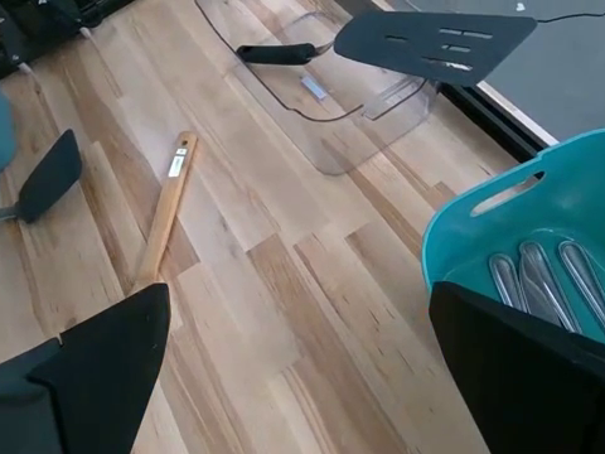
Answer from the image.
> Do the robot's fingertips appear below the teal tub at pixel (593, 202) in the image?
Yes.
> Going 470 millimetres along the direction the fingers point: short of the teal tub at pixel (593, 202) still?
no
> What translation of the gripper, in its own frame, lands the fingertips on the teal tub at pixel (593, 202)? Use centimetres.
Measured from the fingertips in the gripper's frame, the teal tub at pixel (593, 202) lies 24.8 centimetres right, 4.0 centimetres down and 21.4 centimetres forward.
